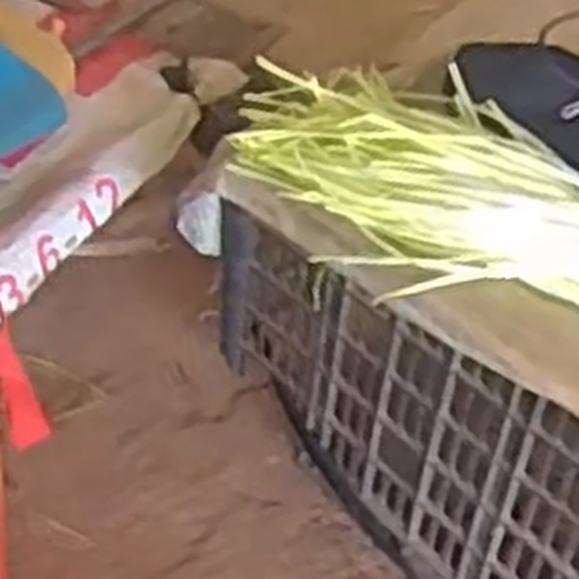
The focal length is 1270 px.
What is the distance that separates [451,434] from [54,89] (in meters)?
0.524

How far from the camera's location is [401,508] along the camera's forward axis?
3.734 feet

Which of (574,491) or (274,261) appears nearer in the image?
(574,491)

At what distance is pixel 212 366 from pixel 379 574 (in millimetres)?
312

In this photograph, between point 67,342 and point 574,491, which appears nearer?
point 574,491

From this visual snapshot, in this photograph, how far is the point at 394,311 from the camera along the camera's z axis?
1040 mm

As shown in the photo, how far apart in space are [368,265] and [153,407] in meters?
0.361

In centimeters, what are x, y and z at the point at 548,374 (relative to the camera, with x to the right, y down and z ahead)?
(18.3, 6.1, 92.1)

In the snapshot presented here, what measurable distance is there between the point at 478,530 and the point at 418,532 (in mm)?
82

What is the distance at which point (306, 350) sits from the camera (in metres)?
1.169

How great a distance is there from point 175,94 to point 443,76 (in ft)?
1.068

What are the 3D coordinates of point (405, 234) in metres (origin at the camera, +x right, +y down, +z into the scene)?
(0.091, -0.043, 1.025)

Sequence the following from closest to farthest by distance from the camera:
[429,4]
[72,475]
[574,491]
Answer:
[574,491], [72,475], [429,4]

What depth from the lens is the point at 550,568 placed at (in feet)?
3.342

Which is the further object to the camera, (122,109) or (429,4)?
(429,4)

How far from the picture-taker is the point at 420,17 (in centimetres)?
201.8

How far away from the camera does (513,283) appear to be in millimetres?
996

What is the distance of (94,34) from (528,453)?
0.765m

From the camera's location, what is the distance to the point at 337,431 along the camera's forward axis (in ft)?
3.844

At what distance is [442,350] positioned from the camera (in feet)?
3.317

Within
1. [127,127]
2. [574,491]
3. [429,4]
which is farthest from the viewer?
[429,4]

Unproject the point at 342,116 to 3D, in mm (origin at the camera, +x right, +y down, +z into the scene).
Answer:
(44, -145, 1095)

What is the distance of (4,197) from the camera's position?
121.5cm
